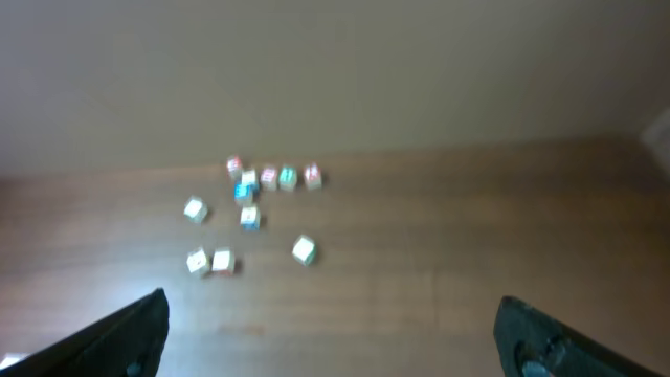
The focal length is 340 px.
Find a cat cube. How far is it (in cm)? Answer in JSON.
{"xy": [196, 208], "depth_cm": 69.9}
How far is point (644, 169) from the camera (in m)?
0.691
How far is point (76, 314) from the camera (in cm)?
61.7
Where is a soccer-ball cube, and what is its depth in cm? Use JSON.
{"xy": [249, 219], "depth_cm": 67.1}
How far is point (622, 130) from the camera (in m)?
0.733
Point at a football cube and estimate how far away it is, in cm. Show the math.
Pixel: (224, 258)
Edges: (222, 274), (225, 248)
Span in the image = sqrt((225 - 222)**2 + (274 - 248)**2) = 26 px
Real span ~ 4.7 cm
Depth = focal length * real span / span in the image = 340 * 4.7 / 26 = 61.5 cm
